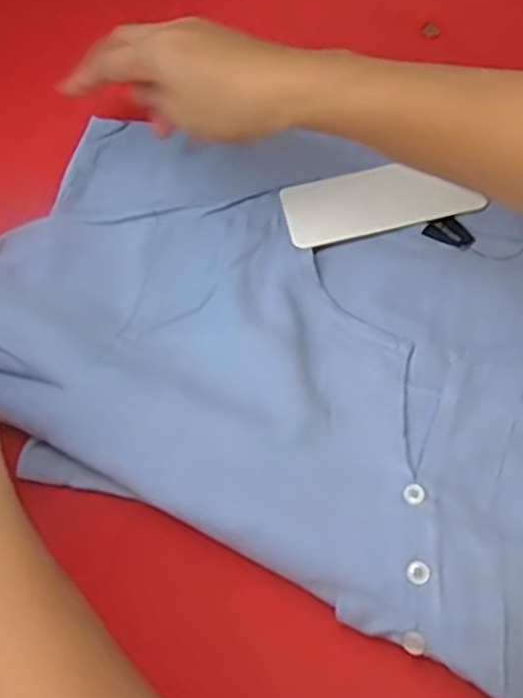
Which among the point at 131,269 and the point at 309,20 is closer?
the point at 131,269

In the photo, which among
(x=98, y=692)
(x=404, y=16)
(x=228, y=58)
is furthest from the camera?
(x=404, y=16)

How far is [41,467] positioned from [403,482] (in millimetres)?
191

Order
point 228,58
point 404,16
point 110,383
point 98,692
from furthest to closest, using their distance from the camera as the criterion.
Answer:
point 404,16 → point 110,383 → point 228,58 → point 98,692

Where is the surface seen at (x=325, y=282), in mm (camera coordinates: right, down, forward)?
(38, -39, 448)

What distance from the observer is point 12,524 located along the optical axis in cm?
32.9

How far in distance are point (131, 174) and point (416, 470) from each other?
0.249 metres

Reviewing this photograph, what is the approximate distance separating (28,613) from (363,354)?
0.701ft

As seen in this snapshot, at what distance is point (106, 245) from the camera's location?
1.519ft

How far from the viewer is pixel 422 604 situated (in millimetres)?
373

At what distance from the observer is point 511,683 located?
1.238ft

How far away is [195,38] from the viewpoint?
373 mm

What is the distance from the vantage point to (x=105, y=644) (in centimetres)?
31.4

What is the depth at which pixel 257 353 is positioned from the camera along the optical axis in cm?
43.3

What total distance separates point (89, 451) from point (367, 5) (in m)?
0.357

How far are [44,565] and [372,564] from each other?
15.0 cm

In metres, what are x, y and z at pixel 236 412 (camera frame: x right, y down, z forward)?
(-0.013, 0.032, 0.415)

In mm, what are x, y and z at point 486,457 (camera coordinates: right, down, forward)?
(118, 55, 408)

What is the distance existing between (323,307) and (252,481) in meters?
0.109

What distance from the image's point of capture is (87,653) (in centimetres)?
30.4

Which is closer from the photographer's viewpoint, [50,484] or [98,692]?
[98,692]

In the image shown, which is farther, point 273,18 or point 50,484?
point 273,18

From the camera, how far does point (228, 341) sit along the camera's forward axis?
43.9 cm
